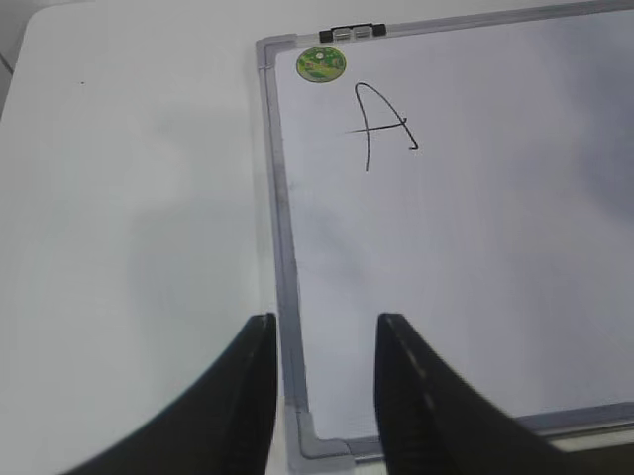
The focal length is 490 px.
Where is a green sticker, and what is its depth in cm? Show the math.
Pixel: (322, 64)
Edge pixels: (296, 64), (346, 64)
Span in the image = 346 - 296 = 50 px
Physical span ~ 5.6 cm
Distance from the camera = focal length * physical span / span in the image = 490 * 5.6 / 50 = 54.9 cm
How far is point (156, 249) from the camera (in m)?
0.448
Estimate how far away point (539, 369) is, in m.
0.386
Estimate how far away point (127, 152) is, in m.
0.503
